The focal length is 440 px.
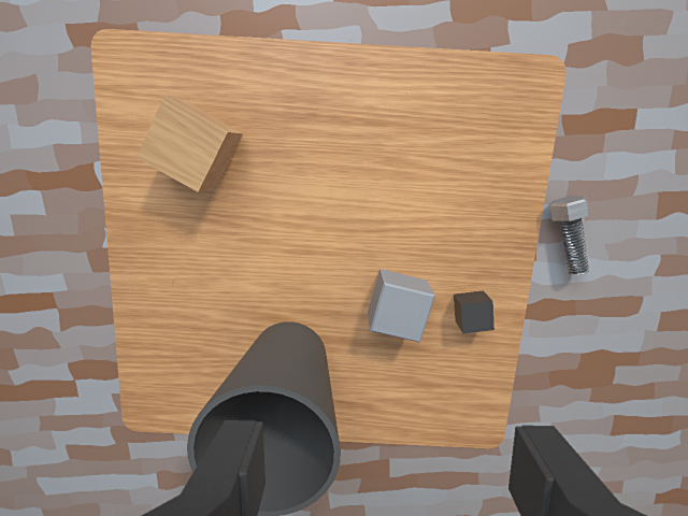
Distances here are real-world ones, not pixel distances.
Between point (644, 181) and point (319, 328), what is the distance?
0.722 feet

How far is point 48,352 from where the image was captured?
294 mm

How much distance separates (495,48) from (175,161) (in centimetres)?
18.6

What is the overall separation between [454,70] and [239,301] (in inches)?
7.51

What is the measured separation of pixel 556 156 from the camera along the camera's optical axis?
26.1 centimetres

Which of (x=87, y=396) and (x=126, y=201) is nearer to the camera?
(x=126, y=201)

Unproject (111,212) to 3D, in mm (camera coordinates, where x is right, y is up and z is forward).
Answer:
(-143, 28, 268)

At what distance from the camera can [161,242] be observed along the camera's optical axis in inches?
10.75

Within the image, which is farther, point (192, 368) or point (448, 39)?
point (192, 368)

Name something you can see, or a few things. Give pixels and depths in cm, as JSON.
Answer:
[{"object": "block", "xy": [473, 312], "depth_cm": 26.4}, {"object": "cube", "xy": [400, 305], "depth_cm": 25.1}, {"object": "bolt", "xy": [572, 230], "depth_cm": 25.7}, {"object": "cup", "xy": [285, 418], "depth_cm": 26.6}]

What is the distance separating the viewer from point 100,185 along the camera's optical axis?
266mm

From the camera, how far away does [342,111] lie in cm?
25.3

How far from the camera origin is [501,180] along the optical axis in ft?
0.863

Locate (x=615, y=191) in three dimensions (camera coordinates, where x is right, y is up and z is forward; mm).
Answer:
(166, 40, 266)

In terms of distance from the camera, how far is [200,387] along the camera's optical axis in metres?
0.299

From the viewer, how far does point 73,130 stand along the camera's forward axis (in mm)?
258

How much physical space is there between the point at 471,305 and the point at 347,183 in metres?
0.105

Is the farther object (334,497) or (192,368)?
(334,497)
